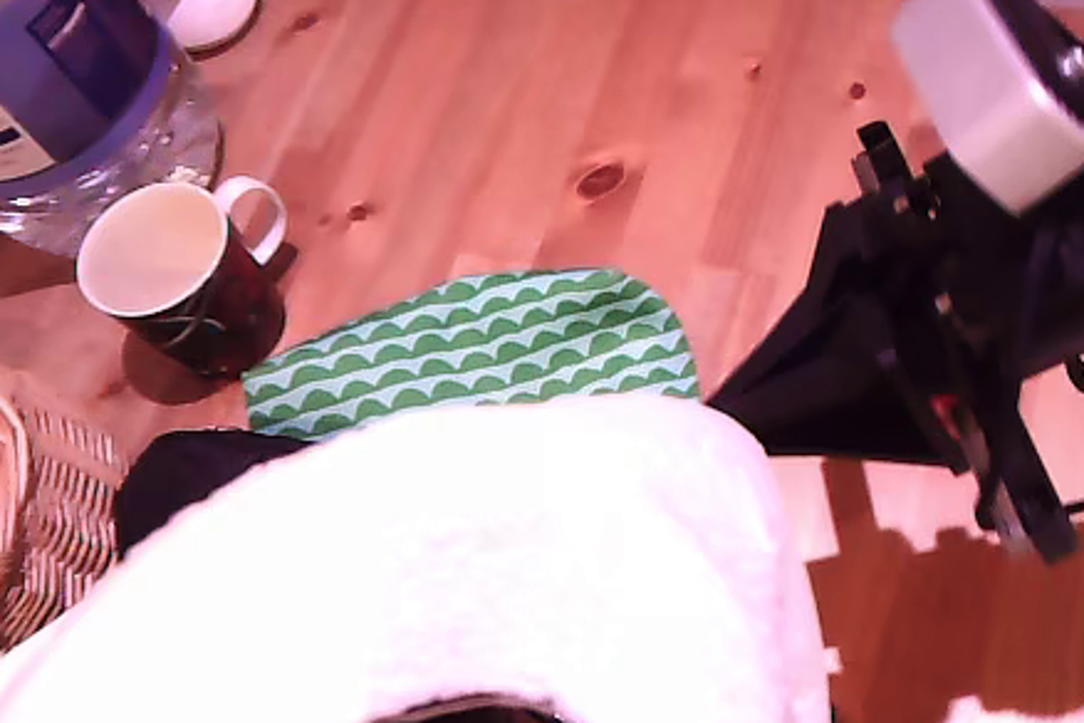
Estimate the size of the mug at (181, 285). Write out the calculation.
Real size ≈ 9.3 cm
Edges: (181, 184), (181, 362)
Size in pixels = 362 − 184 = 178 px
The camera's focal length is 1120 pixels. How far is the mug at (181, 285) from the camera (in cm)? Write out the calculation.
Depth = focal length × real size ÷ size in pixels = 1120 × 9.3 ÷ 178 = 58.5 cm
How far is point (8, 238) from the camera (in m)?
0.708
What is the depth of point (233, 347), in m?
0.611
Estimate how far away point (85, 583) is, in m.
0.521
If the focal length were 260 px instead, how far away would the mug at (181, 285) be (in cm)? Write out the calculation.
Depth = focal length × real size ÷ size in pixels = 260 × 9.3 ÷ 178 = 13.6 cm
